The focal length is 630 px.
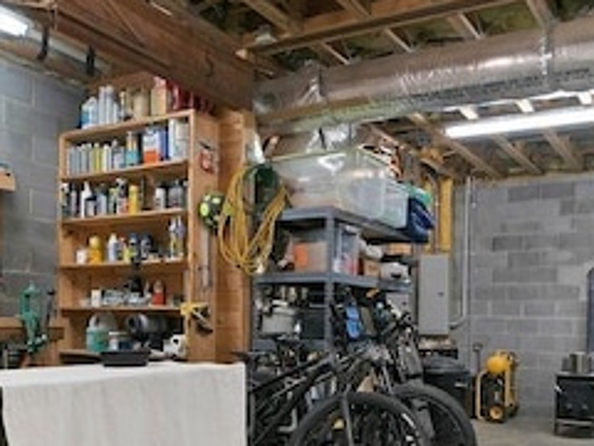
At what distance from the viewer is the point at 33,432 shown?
7.41 ft

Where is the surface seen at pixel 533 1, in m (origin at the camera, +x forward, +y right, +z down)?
(3.76, 1.42, -1.28)

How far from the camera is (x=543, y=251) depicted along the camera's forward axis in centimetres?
708

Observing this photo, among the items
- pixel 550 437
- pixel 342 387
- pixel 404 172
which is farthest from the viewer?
pixel 404 172

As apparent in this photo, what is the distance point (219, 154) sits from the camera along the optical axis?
4802 millimetres

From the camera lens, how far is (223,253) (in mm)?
4549

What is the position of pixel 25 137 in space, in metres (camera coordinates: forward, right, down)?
(5.25, -1.91, -0.56)

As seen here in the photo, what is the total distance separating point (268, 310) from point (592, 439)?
3.36m

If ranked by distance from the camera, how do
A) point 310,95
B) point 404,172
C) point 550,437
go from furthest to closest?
point 404,172 > point 550,437 > point 310,95

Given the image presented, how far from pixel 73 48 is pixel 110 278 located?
5.60 feet

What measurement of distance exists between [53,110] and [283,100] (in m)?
1.88

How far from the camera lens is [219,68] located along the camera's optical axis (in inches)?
178

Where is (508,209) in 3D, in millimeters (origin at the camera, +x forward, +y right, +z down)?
(7417, 2599, -148)

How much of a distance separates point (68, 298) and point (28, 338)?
27.2 inches

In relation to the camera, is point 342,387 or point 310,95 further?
point 310,95

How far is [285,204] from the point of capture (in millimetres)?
4640

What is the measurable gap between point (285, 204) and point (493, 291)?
12.3 feet

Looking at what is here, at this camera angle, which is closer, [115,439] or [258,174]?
[115,439]

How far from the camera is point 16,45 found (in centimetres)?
503

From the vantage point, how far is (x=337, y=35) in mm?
4345

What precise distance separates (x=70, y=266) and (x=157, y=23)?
6.76 feet

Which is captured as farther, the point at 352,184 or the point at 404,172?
the point at 404,172

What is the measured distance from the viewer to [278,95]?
4740 mm
